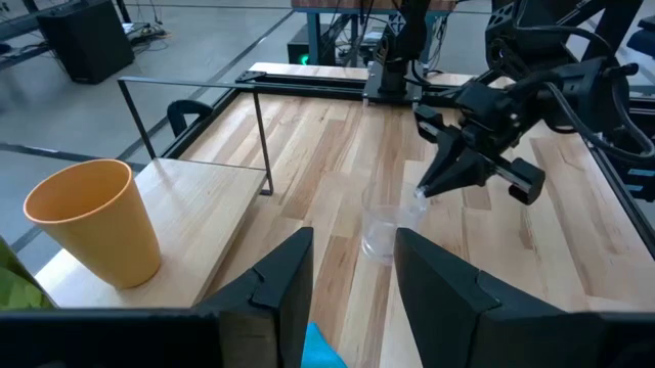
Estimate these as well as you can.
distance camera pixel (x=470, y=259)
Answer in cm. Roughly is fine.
43 centimetres.
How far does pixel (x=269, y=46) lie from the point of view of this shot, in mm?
3600 millimetres.
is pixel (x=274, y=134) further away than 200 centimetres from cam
No.
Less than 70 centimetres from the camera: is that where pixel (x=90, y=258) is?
Yes.
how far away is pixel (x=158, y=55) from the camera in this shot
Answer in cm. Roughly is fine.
351 centimetres.
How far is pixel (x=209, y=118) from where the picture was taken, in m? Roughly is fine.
0.71 metres.
